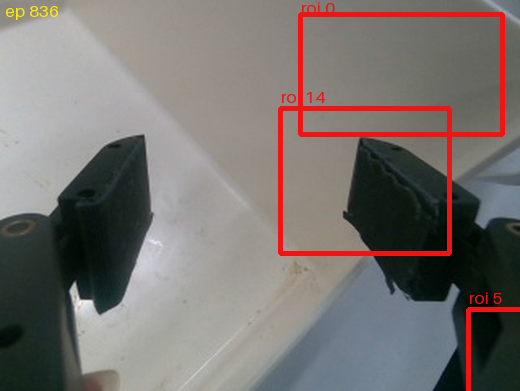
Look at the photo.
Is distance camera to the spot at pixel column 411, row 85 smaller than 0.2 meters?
yes
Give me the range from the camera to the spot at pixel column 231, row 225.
0.193 meters
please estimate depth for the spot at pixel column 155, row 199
0.188 meters
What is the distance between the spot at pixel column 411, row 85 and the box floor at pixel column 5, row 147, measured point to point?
0.196 meters
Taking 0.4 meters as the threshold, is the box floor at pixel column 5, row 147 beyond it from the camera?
no
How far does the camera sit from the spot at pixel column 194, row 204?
0.193 meters
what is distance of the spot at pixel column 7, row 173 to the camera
0.172 meters
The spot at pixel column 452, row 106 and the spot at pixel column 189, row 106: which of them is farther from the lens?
the spot at pixel column 189, row 106
